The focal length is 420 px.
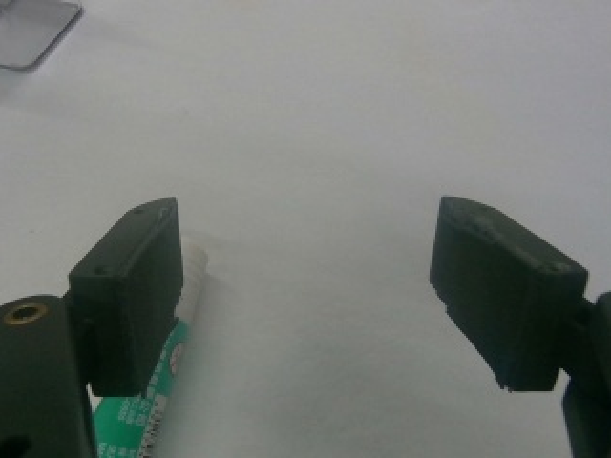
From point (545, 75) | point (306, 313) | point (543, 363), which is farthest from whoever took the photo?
point (545, 75)

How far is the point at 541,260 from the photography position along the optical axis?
7.2 cm

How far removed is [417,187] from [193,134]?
0.331 feet

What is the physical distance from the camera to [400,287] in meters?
0.156

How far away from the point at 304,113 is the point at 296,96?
0.012m

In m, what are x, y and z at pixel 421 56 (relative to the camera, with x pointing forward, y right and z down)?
(0.221, 0.060, -0.091)

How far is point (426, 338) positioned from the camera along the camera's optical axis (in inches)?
5.77

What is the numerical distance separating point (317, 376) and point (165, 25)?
0.199 m

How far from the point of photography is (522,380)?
7.7 cm

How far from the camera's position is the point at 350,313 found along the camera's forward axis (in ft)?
0.489

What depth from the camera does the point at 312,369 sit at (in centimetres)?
13.9

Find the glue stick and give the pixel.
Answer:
(161, 380)

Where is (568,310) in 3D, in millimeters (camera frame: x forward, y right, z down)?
(72, 43, 13)

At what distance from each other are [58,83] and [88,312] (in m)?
0.178

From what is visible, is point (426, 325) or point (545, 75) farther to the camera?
point (545, 75)

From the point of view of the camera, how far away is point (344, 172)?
0.180 meters

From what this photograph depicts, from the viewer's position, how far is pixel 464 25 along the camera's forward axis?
0.236 m

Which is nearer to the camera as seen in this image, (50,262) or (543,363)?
(543,363)
